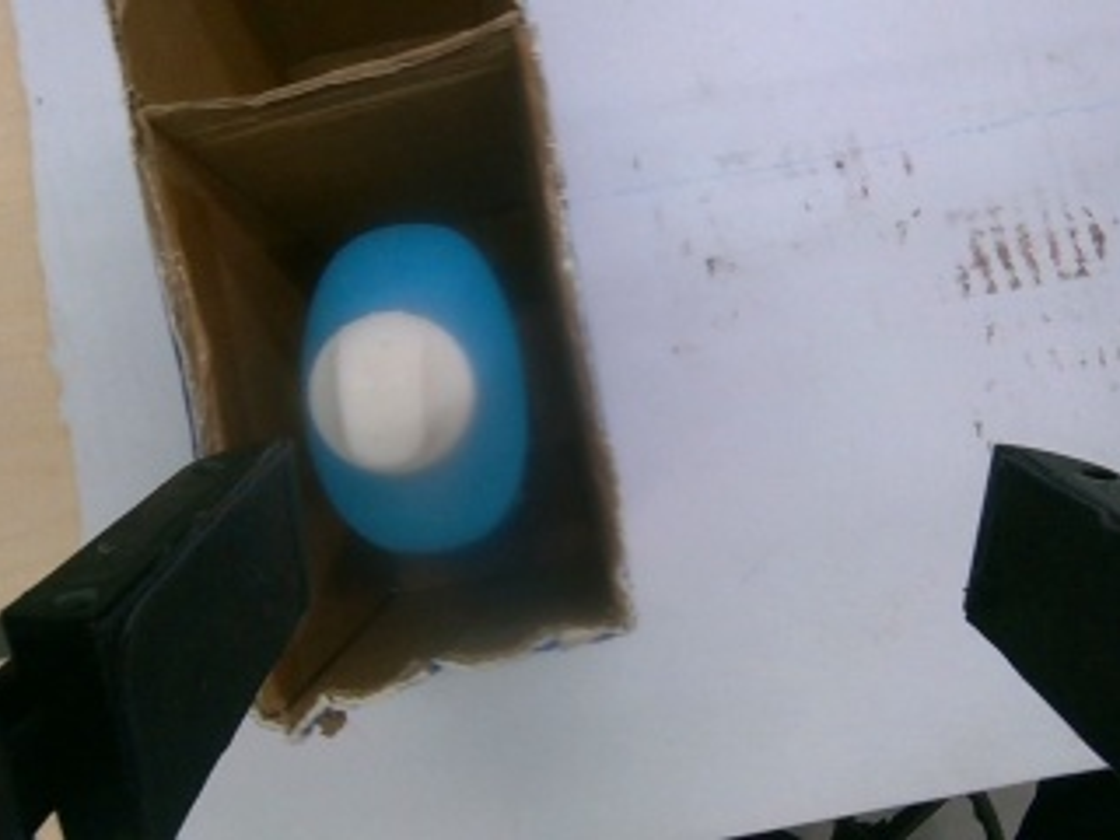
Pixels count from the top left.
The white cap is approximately 0.03 meters in width.
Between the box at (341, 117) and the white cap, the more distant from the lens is the box.
